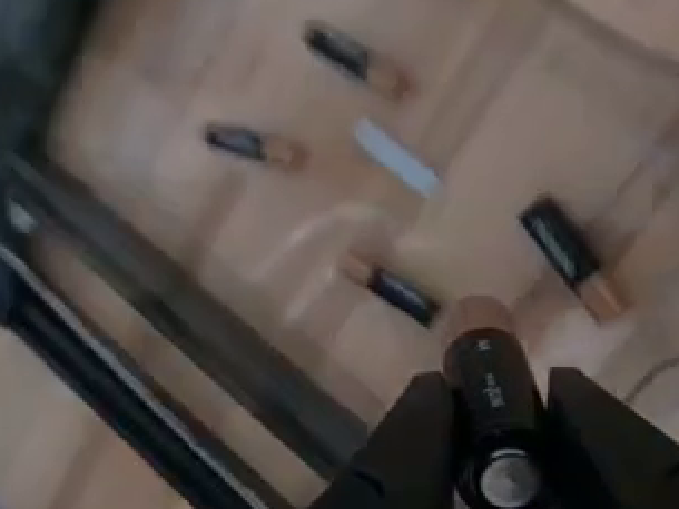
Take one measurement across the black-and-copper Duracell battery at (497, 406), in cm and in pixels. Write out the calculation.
True size ≈ 1.1 cm
Opposite edges: (459, 411), (539, 402)
Size in pixels = sqrt((539 - 459)^2 + (411 - 402)^2) = 81 px
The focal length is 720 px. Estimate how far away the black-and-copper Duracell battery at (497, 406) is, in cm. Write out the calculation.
Distance = focal length * true size / size in pixels = 720 * 1.1 / 81 = 9.8 cm
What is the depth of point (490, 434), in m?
0.089
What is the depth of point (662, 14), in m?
0.238
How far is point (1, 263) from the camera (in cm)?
33.6
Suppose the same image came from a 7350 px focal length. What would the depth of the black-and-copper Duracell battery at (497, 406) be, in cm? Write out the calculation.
Distance = focal length * true size / size in pixels = 7350 * 1.1 / 81 = 99.8 cm
